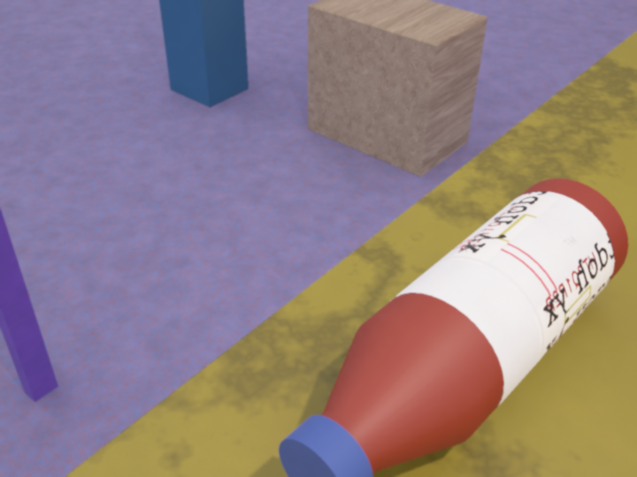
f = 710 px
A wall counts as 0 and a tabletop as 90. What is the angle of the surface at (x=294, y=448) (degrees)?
0 deg
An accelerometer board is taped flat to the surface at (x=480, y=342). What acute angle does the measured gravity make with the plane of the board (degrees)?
52 deg
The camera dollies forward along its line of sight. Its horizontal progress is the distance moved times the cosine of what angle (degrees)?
38 deg
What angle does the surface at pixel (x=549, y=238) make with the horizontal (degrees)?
18 deg
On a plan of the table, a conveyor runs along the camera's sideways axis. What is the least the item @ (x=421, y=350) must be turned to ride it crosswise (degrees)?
42 deg
